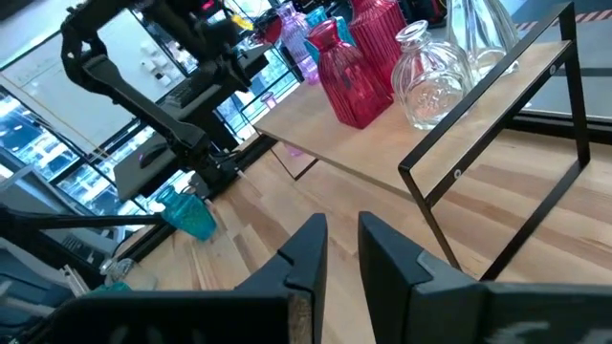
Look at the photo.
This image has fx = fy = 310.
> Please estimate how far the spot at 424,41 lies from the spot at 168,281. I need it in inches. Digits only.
24
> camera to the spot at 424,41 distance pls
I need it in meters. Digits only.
0.25
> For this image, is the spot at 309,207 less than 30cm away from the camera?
no
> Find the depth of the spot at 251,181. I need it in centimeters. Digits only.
75
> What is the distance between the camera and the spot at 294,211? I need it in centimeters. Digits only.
56
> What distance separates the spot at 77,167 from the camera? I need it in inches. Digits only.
116
